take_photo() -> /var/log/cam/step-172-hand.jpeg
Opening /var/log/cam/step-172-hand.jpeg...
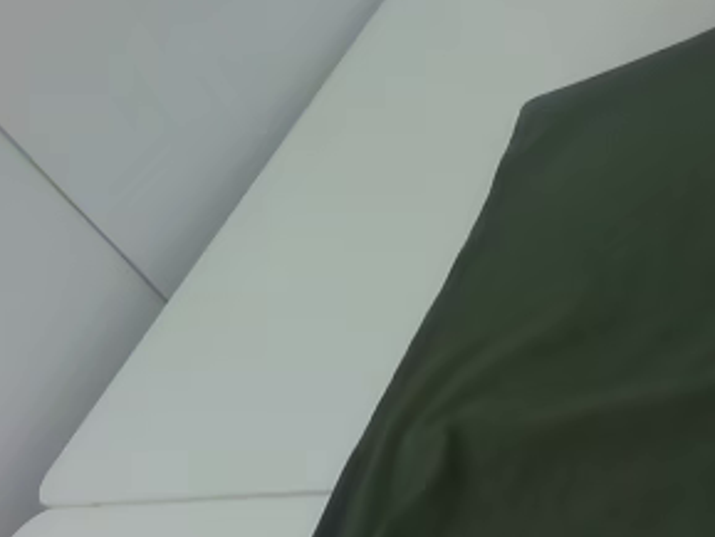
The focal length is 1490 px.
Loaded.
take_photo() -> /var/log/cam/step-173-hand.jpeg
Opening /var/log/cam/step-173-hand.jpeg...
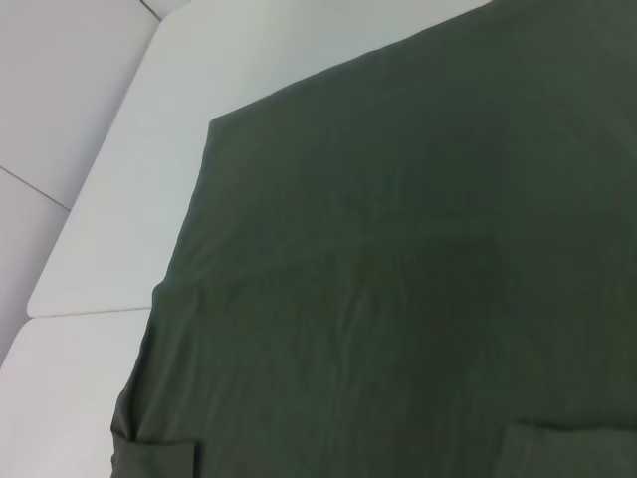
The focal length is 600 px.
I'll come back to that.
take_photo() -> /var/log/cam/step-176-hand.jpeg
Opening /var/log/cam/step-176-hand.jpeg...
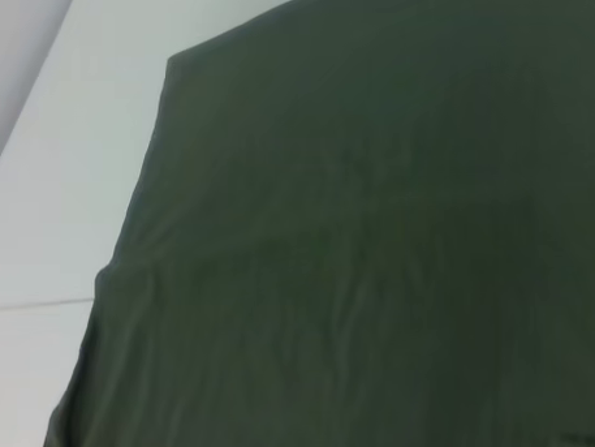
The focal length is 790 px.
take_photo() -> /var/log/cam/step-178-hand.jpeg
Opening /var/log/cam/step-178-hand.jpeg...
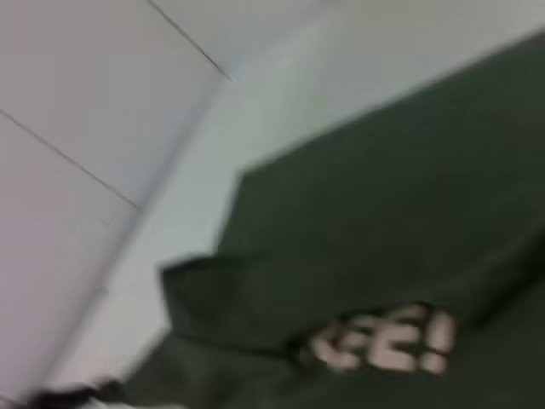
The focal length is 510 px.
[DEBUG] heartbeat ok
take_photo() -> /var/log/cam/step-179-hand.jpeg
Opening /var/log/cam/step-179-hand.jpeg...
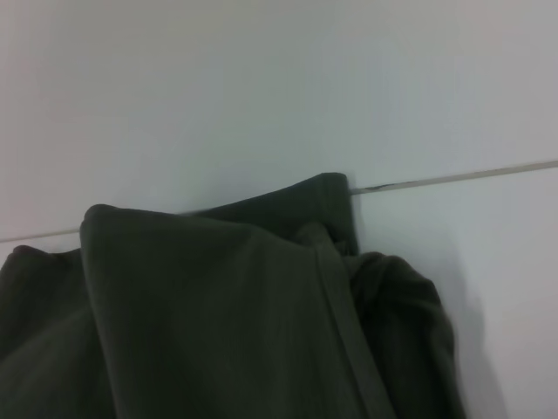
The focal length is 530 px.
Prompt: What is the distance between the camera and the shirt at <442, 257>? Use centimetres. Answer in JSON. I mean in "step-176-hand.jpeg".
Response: {"estimate_cm": 46.8}

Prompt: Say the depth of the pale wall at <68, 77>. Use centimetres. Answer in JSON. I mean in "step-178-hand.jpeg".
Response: {"estimate_cm": 94.5}

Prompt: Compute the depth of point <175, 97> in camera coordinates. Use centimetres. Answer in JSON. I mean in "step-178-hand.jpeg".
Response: {"estimate_cm": 110.1}

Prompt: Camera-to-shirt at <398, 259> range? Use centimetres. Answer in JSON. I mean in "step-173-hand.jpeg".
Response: {"estimate_cm": 49.0}

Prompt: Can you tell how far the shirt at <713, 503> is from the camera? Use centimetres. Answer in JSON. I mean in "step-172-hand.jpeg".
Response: {"estimate_cm": 50.1}

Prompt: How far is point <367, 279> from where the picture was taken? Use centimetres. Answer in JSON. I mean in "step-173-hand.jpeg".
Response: {"estimate_cm": 49.8}

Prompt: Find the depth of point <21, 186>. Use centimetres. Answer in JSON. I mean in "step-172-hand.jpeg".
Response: {"estimate_cm": 95.5}

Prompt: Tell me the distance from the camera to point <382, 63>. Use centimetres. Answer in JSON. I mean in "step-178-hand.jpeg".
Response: {"estimate_cm": 71.8}

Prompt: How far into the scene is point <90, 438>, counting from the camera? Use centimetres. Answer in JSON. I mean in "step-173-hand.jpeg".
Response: {"estimate_cm": 61.0}

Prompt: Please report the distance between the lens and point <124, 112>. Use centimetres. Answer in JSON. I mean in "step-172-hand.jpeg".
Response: {"estimate_cm": 100.9}

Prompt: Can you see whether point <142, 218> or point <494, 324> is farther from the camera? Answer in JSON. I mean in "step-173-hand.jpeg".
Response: {"estimate": "point <142, 218>"}

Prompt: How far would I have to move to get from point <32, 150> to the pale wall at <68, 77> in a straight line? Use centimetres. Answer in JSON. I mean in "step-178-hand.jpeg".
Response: {"estimate_cm": 15.7}

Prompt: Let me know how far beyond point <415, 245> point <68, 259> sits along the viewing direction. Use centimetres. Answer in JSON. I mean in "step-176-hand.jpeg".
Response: {"estimate_cm": 24.9}

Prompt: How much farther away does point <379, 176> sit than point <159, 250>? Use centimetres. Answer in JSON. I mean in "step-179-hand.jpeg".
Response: {"estimate_cm": 4.2}

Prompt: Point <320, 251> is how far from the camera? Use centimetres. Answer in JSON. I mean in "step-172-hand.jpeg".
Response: {"estimate_cm": 88.0}

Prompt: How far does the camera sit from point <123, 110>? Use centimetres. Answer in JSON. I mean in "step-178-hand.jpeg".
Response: {"estimate_cm": 101.3}

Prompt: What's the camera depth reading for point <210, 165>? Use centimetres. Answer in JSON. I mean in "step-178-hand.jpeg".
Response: {"estimate_cm": 94.6}

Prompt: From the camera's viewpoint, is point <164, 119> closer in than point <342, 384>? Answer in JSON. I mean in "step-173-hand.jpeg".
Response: {"estimate": false}

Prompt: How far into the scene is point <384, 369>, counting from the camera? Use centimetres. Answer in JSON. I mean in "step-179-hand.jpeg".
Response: {"estimate_cm": 23.5}

